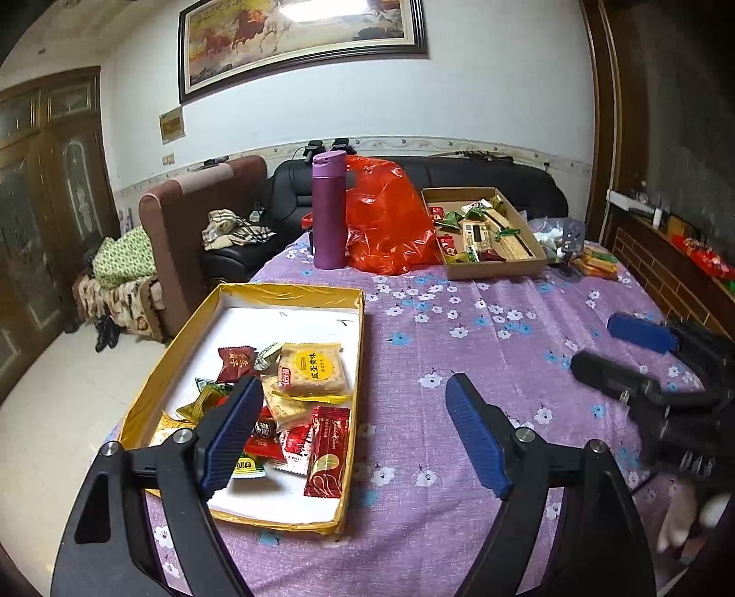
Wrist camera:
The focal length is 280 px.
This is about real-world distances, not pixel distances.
From the point at (454, 259) to the point at (321, 180) it is 274 millimetres.
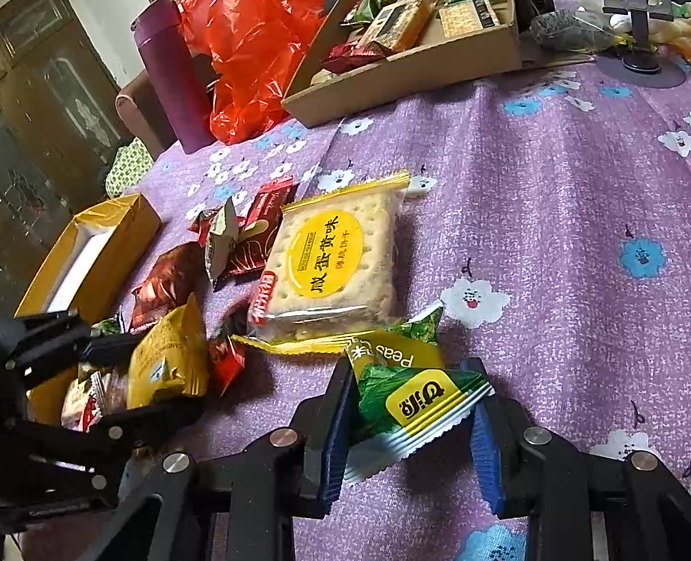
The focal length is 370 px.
From the point at (549, 458) to the point at (244, 413) it is 136 millimetres.
